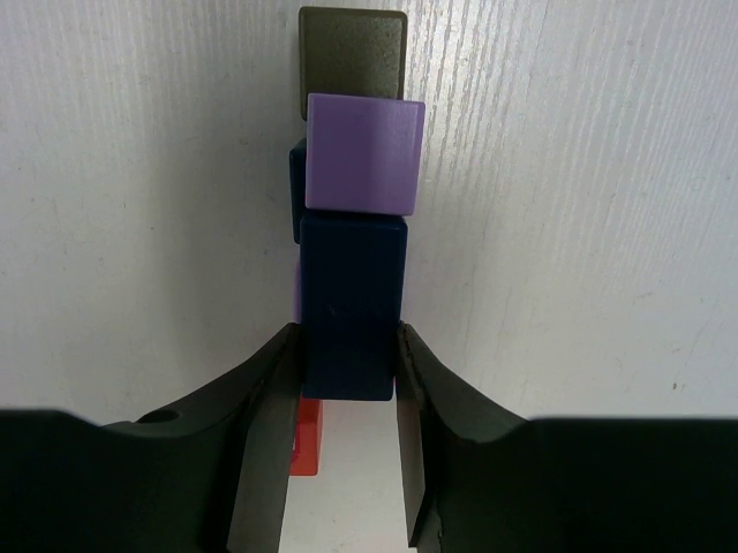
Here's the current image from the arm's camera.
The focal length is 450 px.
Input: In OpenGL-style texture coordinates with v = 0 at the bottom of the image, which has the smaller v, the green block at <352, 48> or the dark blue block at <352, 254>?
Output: The dark blue block.
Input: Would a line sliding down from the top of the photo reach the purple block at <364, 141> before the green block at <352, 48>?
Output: No.
